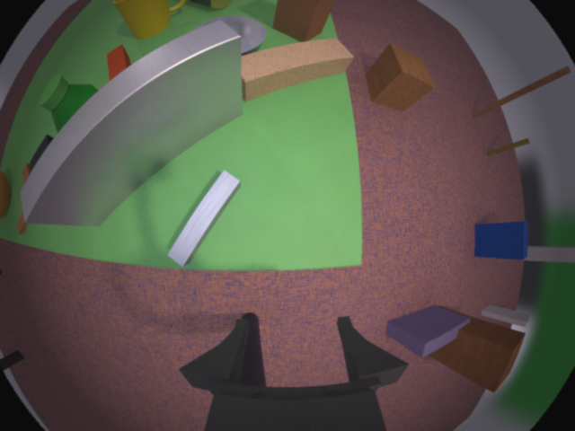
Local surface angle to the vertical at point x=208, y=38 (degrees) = 90
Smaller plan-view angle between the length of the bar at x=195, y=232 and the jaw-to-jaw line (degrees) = 54
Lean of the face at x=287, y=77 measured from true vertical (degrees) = 0
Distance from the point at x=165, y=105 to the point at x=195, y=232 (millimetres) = 115
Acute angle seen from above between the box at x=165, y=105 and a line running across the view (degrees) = 36
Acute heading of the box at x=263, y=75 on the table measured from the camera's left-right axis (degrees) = 30
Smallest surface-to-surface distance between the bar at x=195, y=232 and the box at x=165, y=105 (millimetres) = 55
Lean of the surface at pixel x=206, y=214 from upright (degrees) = 90
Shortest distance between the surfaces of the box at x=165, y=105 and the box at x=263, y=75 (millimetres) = 13
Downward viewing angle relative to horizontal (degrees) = 79
